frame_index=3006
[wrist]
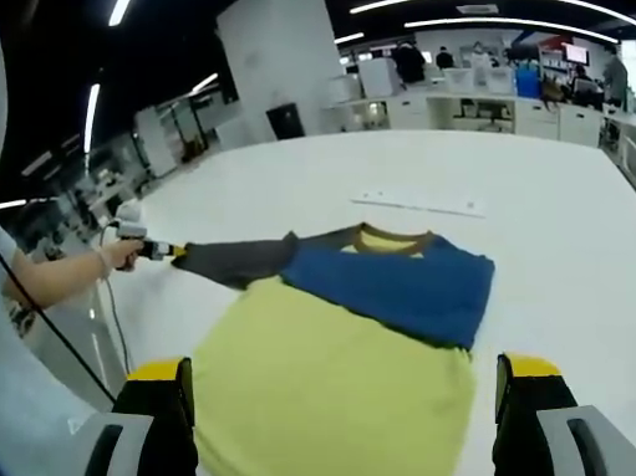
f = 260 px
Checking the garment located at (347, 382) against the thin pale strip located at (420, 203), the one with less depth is the garment.
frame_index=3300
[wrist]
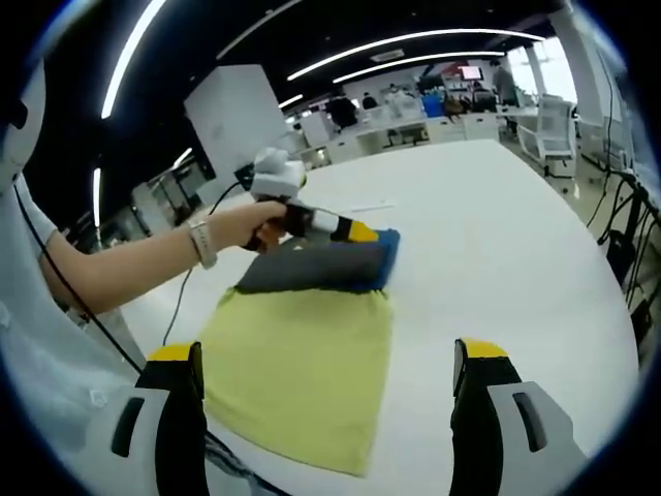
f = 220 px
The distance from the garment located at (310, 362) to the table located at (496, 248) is 13 inches.
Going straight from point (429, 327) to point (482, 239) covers 8 inches.
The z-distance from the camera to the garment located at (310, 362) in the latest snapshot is 10 inches.
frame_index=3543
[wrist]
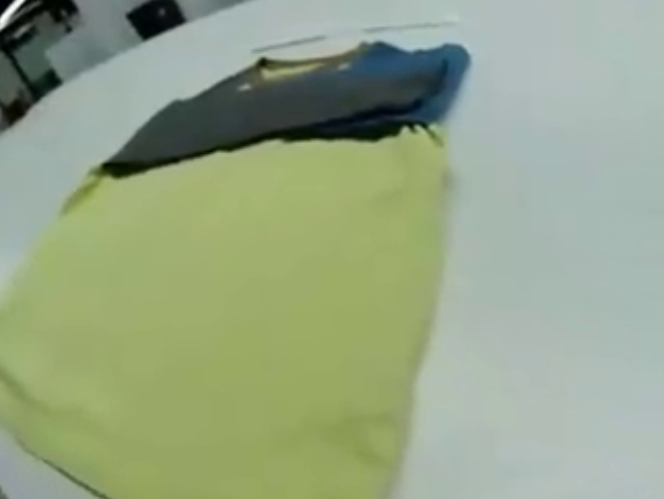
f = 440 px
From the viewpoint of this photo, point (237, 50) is 25 inches away.
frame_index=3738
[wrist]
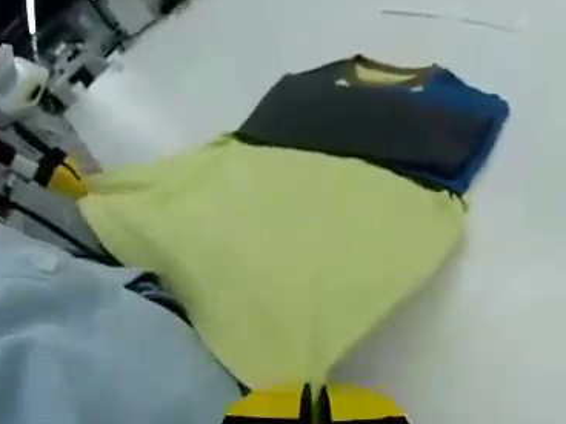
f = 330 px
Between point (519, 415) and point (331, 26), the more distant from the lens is point (331, 26).
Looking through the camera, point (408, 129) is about 13 inches away.
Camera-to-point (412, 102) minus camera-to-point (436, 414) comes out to 7 inches.
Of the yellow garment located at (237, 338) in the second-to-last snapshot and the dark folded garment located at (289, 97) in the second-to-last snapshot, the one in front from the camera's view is the yellow garment.
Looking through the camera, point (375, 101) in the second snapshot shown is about 214 inches away.
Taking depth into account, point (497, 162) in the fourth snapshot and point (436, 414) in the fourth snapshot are 9 inches apart.
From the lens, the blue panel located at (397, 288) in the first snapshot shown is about 13 inches away.
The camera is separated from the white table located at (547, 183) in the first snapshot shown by 17 inches.
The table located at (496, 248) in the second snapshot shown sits 11 inches from the camera.
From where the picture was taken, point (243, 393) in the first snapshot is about 10 inches away.
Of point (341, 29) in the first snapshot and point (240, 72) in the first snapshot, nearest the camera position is point (240, 72) in the first snapshot.
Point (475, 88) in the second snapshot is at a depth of 107 inches.
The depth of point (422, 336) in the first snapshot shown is 10 inches.
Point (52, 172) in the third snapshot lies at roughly 21 inches from the camera.
